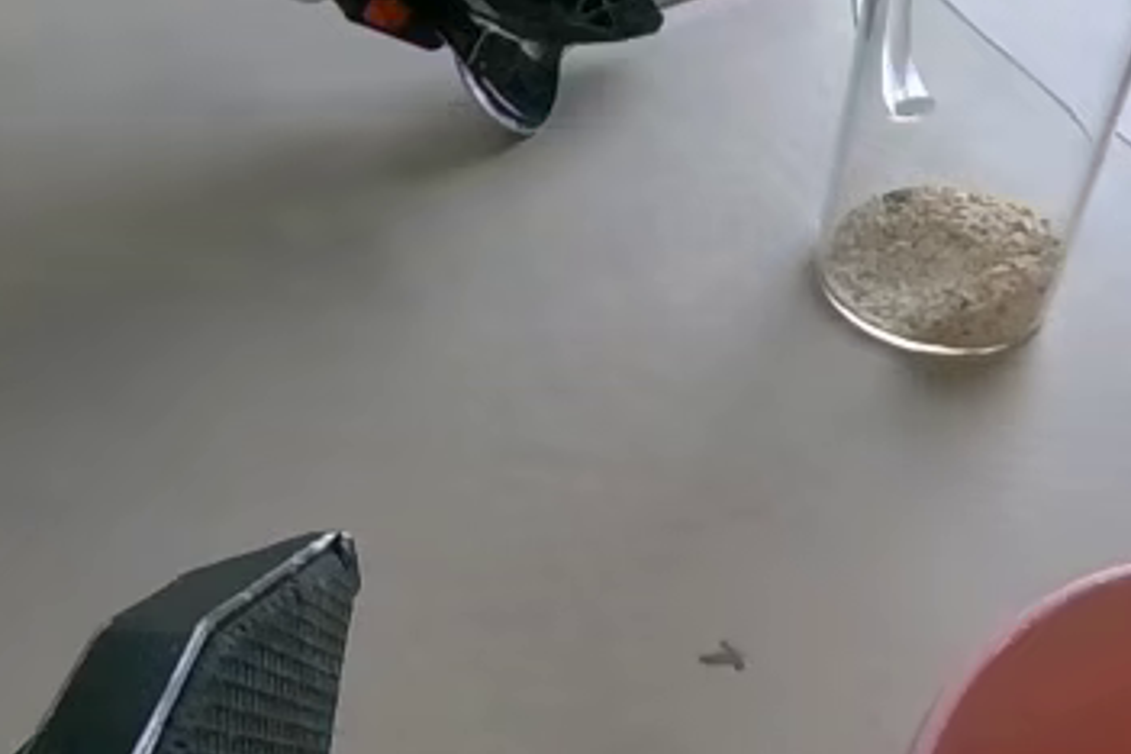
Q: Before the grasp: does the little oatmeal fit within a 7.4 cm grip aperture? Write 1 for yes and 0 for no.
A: 1
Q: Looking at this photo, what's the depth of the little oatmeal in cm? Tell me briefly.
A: Maybe 29.1 cm.
